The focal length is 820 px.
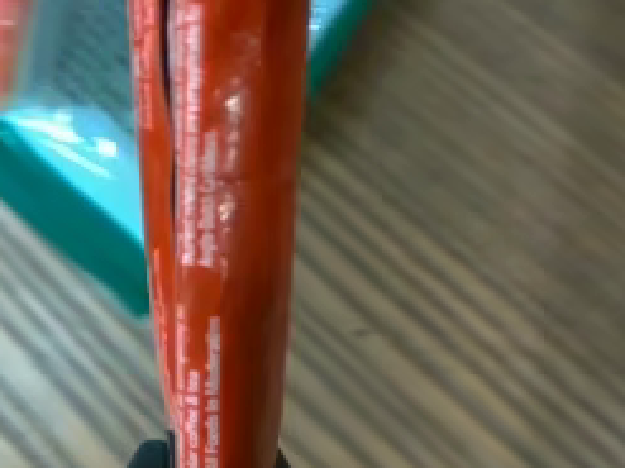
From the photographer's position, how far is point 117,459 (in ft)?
0.683

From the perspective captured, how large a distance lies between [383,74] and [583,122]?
1.60 inches

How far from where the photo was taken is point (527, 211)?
0.564 feet

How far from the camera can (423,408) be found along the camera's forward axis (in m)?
0.183

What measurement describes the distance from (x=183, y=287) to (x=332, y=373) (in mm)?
126

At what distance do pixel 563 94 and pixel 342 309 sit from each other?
0.064m

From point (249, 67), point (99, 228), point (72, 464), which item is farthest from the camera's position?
point (72, 464)

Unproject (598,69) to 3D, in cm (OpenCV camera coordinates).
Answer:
(5.5, -3.2, 16.5)

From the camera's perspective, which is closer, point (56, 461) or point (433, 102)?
point (433, 102)

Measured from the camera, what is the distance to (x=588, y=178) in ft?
0.550

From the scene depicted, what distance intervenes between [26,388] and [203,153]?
0.573 ft

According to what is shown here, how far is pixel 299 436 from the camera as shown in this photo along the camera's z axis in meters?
0.192

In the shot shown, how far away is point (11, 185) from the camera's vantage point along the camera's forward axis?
19.0 cm

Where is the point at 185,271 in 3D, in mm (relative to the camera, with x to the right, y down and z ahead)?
(-10, 3, 65)

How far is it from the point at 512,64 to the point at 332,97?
0.123 ft

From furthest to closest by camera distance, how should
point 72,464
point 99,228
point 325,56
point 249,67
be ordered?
1. point 72,464
2. point 99,228
3. point 325,56
4. point 249,67

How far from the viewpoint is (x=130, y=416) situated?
205mm

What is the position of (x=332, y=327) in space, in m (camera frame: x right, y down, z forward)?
(0.004, 0.021, 0.186)

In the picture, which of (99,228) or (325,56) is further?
(99,228)

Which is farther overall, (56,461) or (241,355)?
(56,461)

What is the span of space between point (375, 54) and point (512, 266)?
0.052 meters

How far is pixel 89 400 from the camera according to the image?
0.208 meters

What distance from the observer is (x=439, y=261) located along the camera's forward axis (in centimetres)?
17.8
